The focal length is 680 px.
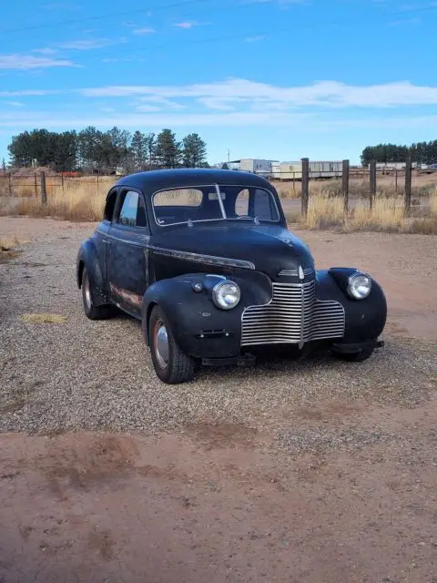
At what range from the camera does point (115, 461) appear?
162 inches

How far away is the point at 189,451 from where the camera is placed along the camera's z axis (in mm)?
4250

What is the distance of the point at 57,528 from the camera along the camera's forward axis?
10.9 feet

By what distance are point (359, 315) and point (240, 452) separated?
6.49 feet

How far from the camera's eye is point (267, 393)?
17.4 feet

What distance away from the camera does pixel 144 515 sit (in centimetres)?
345

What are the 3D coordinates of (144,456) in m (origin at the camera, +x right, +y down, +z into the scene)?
(-0.45, 1.01, 4.16)

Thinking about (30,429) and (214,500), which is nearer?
(214,500)

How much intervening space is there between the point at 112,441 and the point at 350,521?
1.69 m

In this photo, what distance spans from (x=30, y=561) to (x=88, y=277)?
515 cm

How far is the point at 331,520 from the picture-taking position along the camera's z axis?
3.39 meters

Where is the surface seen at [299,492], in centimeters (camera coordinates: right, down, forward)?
(44, 109, 370)

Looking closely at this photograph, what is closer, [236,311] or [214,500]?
[214,500]

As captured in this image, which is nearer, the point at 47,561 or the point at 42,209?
the point at 47,561

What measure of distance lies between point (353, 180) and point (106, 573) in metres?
58.2

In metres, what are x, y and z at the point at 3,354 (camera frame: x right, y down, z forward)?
(-2.02, 0.59, 6.41)

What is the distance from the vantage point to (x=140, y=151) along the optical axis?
63000 mm

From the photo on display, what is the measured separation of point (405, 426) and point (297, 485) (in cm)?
119

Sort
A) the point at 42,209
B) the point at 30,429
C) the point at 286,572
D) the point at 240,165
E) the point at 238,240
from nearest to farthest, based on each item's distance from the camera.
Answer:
the point at 286,572
the point at 30,429
the point at 238,240
the point at 42,209
the point at 240,165

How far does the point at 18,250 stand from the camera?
15.3m

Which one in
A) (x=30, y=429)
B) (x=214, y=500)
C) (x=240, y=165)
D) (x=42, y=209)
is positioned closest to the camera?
(x=214, y=500)

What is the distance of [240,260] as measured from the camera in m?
5.50

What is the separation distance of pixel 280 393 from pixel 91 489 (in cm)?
196
